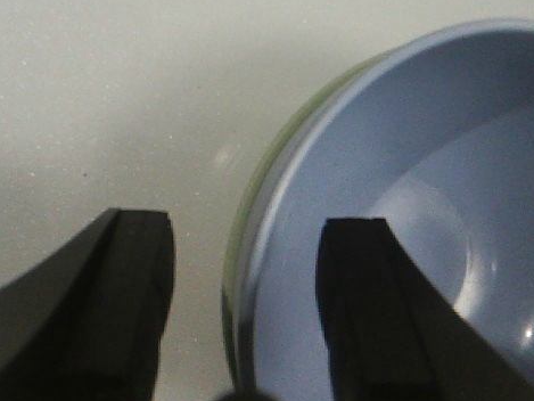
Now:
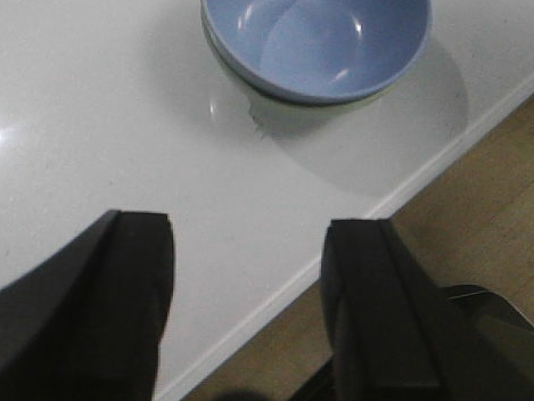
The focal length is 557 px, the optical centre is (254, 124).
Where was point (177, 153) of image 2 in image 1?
out of view
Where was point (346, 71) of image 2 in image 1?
hidden
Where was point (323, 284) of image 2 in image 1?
on the gripper
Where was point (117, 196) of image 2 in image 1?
out of view
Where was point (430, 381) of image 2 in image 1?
on the gripper
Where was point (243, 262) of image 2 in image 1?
out of view
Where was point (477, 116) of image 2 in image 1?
out of view
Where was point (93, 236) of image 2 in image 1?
on the gripper
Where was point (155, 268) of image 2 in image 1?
on the gripper
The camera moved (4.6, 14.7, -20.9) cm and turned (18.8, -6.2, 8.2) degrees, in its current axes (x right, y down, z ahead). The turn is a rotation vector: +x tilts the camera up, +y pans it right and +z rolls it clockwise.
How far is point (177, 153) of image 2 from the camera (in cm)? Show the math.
Match in image 1: out of view, so can't triangulate
Depth by eye ≈ 34.8 cm
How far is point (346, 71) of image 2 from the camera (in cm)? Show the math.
Match in image 1: hidden, so can't triangulate
Depth by eye ≈ 35.3 cm
